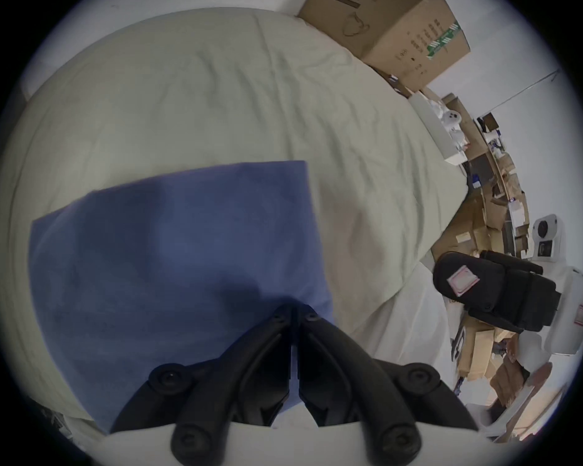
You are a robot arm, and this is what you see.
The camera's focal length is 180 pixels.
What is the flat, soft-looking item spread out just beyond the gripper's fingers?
A piece of cloth
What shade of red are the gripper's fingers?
They aren't red; they're black.
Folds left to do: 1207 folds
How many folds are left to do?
1207 folds
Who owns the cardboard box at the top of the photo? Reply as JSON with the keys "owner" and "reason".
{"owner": null, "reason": "The photo can't show who owns the box."}
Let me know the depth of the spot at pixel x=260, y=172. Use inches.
5.8
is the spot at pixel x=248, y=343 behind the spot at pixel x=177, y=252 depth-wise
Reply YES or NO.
NO
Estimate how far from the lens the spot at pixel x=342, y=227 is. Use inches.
6.6
